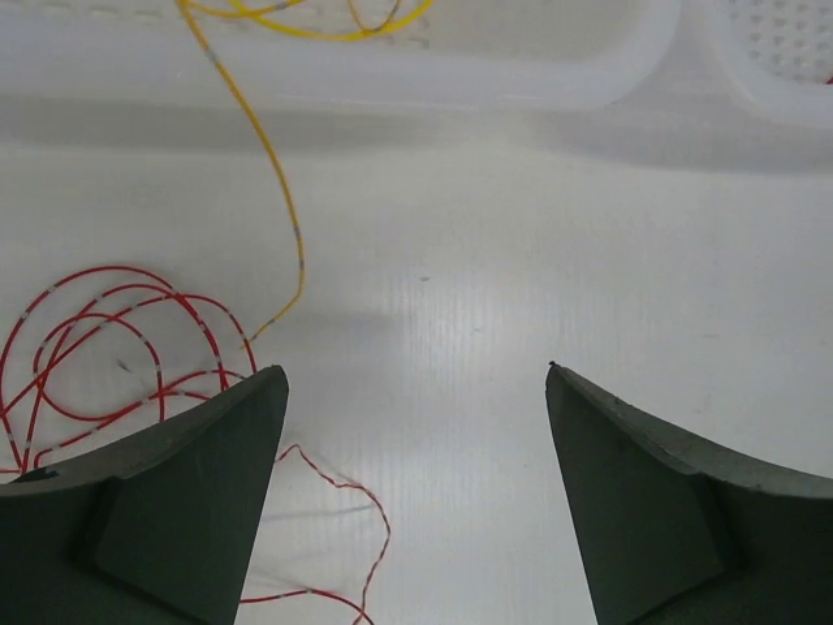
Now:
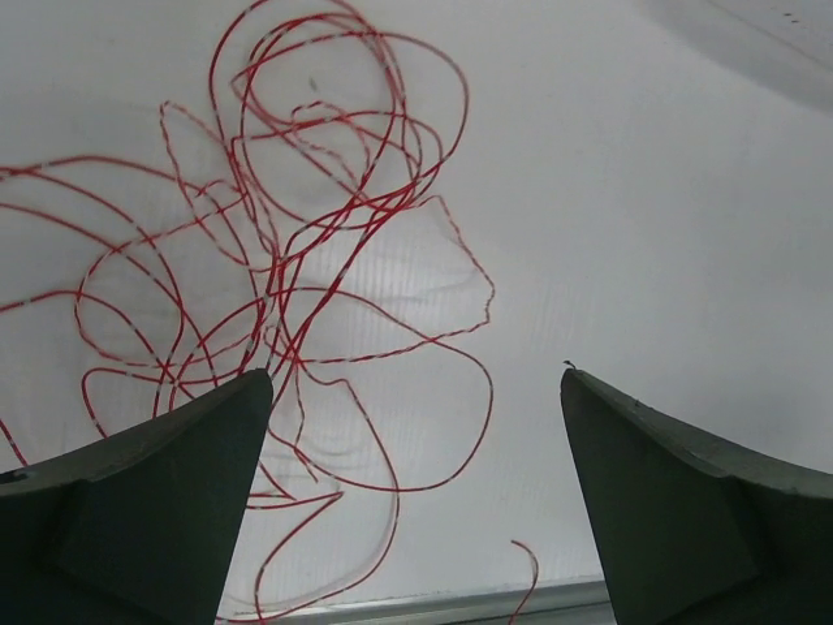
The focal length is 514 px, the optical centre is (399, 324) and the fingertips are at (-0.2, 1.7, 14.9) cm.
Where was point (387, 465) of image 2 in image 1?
out of view
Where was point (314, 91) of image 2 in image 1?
[124, 371]
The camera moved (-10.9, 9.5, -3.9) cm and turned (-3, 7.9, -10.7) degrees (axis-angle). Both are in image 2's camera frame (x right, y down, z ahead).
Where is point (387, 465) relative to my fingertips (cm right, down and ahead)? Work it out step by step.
Same point in image 1: out of view, so can't triangulate
Depth ≈ 28.5 cm
Right of the camera = (x - centre x) * depth / focal length = (387 - 399) * 28.5 / 514 = -0.7 cm
Down from the camera = (y - centre y) * depth / focal length = (465 - 324) * 28.5 / 514 = 7.8 cm
Offset = (right, down, depth) - fingertips = (-0.7, 7.8, 28.5) - (-0.2, 1.7, 14.9) = (-0.5, 6.1, 13.6) cm
Between the fingers? no
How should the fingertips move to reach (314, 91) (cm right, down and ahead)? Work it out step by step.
Same point in image 1: (124, 371)
Lens distortion: small
Without the rotation = (124, 371) rotated by (3, -7.9, 10.7) degrees = (24, 284)
Parallax in x = 24 - 314 = -290 px
Pixels from centre = 24 - 399 = -375 px
Depth = (focal length * move right - pixels from centre * move ahead) / parallax = (514 * (-10.9) - (-375) * (-3.9)) / (-290) = (-5602.6 - 1462.5) / (-290) = -7065.1 / (-290) = 24.4 cm
Right of the camera = (x - centre x) * depth / focal length = (314 - 399) * 24.4 / 514 = -4.0 cm
Down from the camera = (y - centre y) * depth / focal length = (91 - 324) * 24.4 / 514 = -11.1 cm
Offset = (right, down, depth) - fingertips = (-4.0, -11.1, 24.4) - (-0.2, 1.7, 14.9) = (-3.8, -12.8, 9.5) cm
Between the fingers? no
